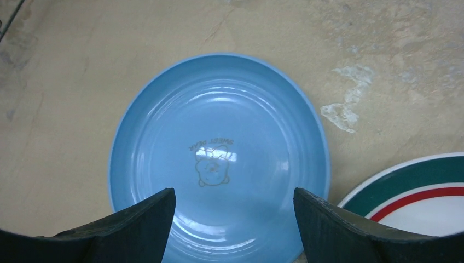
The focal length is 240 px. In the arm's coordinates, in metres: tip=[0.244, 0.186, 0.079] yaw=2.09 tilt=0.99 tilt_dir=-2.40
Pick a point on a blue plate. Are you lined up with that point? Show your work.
Blue plate: at (219, 139)
Spot straight below the gripper: (256, 191)
Error right in the image ≈ -0.034 m
Error up in the image ≈ 0.048 m
Image right, in the arm's axes = (cos(yaw), sin(yaw)) = (cos(2.09), sin(2.09)) = (-0.496, 0.868)
Image up, in the arm's axes = (-sin(yaw), cos(yaw)) = (-0.868, -0.496)
Move = error right · image right + error up · image up = -0.034 · (-0.496, 0.868) + 0.048 · (-0.868, -0.496) = (-0.025, -0.053) m
Target = tip + move = (0.244, 0.186) + (-0.025, -0.053) = (0.219, 0.133) m
Distance to move = √((-0.025)² + (-0.053)²) = 0.059 m
Lined up (within 0.02 m)? 0.059 ≥ 0.02, so no
